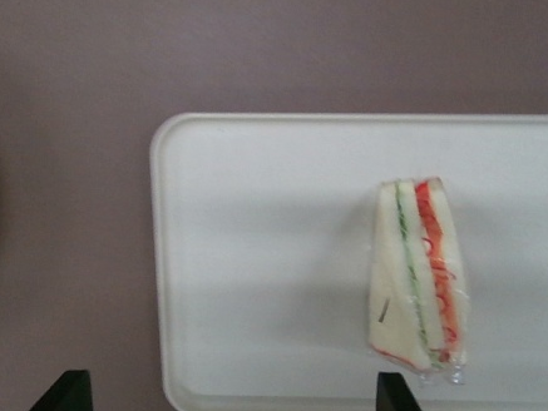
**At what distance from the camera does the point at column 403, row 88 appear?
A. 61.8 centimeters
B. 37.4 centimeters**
B

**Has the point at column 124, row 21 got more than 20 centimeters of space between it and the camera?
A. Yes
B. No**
A

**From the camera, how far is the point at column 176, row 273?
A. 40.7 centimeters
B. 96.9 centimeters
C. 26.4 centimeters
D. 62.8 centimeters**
A

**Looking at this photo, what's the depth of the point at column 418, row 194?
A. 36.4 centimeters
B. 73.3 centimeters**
A

